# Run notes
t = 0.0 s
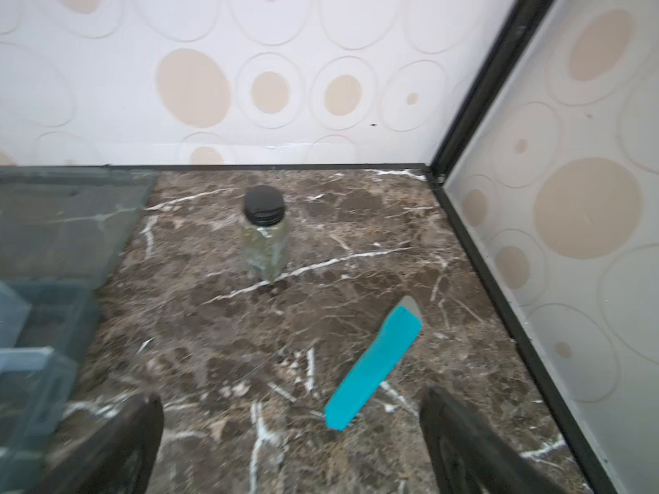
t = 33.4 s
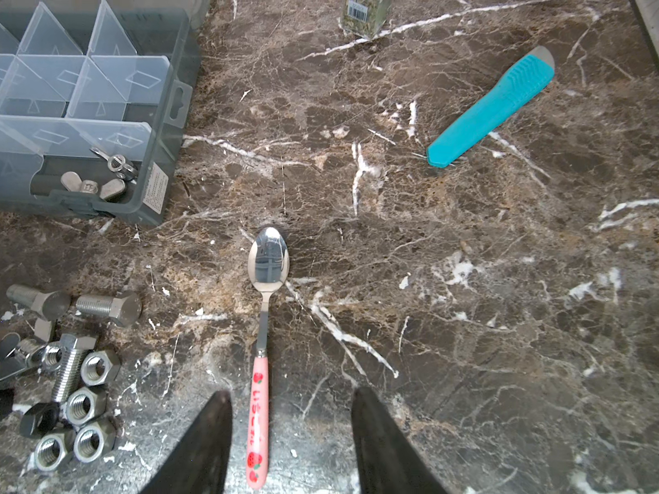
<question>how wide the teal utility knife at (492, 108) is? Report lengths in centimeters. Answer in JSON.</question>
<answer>{"answer_cm": 3}</answer>
